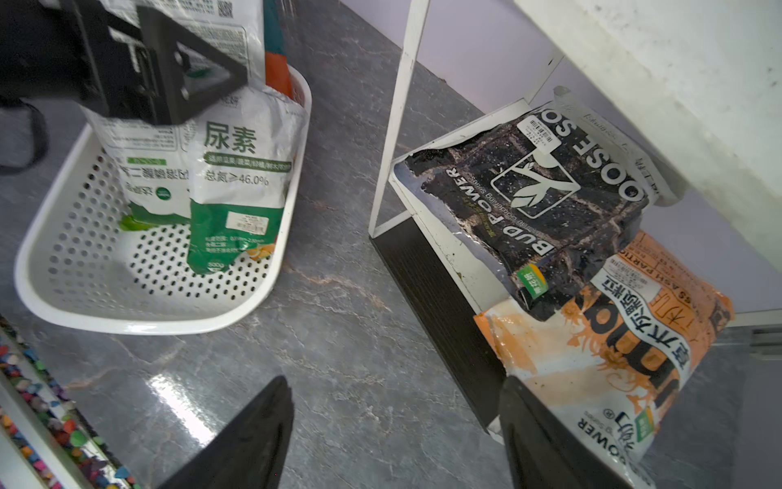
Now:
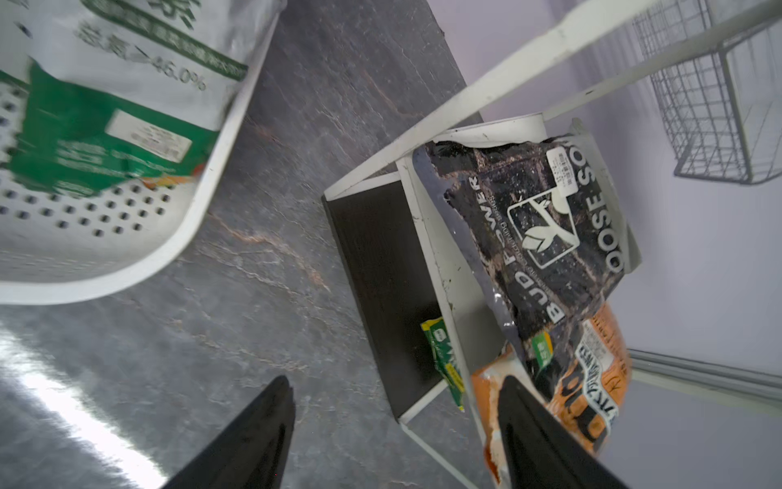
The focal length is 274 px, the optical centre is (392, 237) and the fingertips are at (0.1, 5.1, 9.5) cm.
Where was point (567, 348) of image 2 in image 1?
[571, 278]
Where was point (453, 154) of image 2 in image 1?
[429, 158]
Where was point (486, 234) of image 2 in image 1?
[462, 204]
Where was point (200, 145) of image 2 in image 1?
[274, 219]
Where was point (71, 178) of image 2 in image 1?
[214, 259]
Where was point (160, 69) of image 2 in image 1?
[243, 181]
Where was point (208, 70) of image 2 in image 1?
[268, 172]
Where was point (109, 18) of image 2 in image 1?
[217, 164]
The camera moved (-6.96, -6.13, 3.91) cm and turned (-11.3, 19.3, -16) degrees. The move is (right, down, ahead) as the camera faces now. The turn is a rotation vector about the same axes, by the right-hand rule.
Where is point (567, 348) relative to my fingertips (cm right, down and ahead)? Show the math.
Match in image 1: (571, 278)
Lens distortion: small
With the camera's turn undone = (571, 278) rotated by (11.3, -19.3, 16) degrees = (450, 251)
Disparity in x = 450 - 567 = -117 px
Pixels from centre = 450 - 392 = 58 px
Depth = (focal length * move right - pixels from centre * move ahead) / disparity = (274 * (-6.96) - 58 * 3.91) / (-117) = (-1907.04 - 226.78) / (-117) = -2133.82 / (-117) = 18.2 cm
Right of the camera: about 11.5 cm
Down from the camera: about 6.9 cm
From the fingertips = (right, down, depth) - fingertips = (11.5, 6.9, 18.2) - (0.1, 5.1, 9.5) = (11.4, 1.8, 8.7) cm
If I closed now, would that point be between the fingertips? no
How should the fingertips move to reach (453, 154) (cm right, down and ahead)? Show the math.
Match in image 1: (429, 158)
Lens distortion: small
With the camera's turn undone = (429, 158) rotated by (11.3, -19.3, 16) degrees = (366, 97)
Disparity in x = 366 - 453 = -87 px
Pixels from centre = 366 - 392 = -26 px
Depth = (focal length * move right - pixels from centre * move ahead) / disparity = (274 * (-6.96) - (-26) * 3.91) / (-87) = (-1907.04 - (-101.66)) / (-87) = -1805.38 / (-87) = 20.8 cm
Right of the camera: about 4.6 cm
Down from the camera: about -5.9 cm
From the fingertips = (right, down, depth) - fingertips = (4.6, -5.9, 20.8) - (0.1, 5.1, 9.5) = (4.5, -11.0, 11.3) cm
If I closed now, would that point be between the fingertips? no
